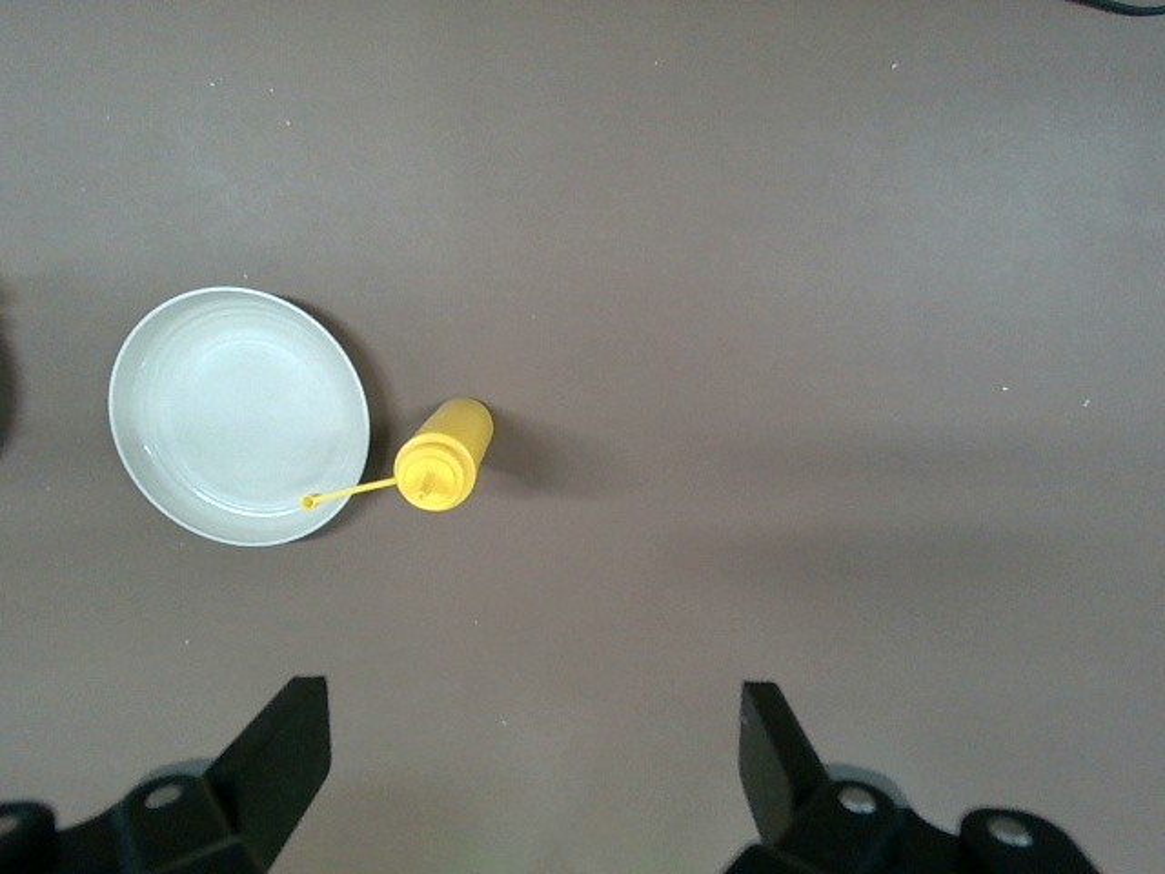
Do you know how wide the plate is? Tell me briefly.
Best guess: 19.6 cm.

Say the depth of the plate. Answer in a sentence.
Its depth is about 54.3 cm.

